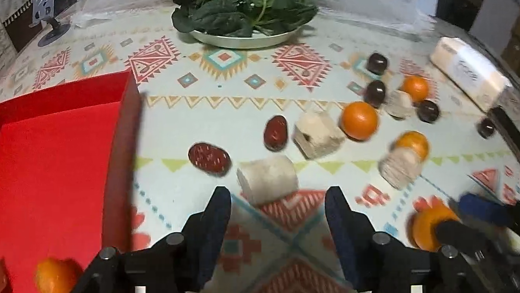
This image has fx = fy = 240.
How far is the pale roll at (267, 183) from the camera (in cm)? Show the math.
True span ≈ 2.9 cm
Opposite edges: (261, 158), (273, 202)
Span in pixels = sqrt((273 - 261)^2 + (202 - 158)^2) = 46 px
Depth = focal length * true span / span in pixels = 240 * 2.9 / 46 = 15.1 cm
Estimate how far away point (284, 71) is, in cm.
26.4
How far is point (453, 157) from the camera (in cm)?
21.6
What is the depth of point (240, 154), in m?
0.186
